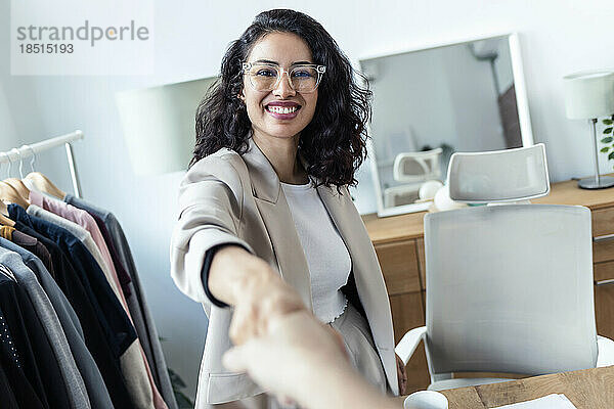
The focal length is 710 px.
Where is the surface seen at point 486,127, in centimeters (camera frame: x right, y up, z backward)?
(79, 34, -311)

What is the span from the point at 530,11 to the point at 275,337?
3.00 meters

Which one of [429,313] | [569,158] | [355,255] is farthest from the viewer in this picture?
[569,158]

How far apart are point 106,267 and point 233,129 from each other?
718 millimetres

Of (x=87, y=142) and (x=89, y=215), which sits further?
(x=87, y=142)

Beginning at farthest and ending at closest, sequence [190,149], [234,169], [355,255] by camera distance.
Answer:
[190,149] > [355,255] > [234,169]

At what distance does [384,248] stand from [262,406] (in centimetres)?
171

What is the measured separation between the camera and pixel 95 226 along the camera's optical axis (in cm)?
212

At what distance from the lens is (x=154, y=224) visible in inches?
126

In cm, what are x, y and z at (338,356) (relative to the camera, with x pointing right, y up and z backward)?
(2, -8, -38)

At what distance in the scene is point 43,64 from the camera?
121 inches

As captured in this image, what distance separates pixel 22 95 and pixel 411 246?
5.93ft

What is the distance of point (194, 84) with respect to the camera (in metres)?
2.65

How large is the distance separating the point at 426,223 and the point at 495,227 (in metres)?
0.19

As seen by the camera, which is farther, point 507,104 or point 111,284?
point 507,104

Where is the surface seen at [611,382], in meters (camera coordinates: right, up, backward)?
(0.61, -0.36, -1.42)

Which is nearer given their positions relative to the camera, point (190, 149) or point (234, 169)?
point (234, 169)

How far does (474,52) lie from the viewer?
306 centimetres

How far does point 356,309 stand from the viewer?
1705 millimetres

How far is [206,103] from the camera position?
1.70m

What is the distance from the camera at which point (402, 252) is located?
8.93 ft

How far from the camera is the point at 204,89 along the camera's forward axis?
267 cm

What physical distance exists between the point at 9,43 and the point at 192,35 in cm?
77
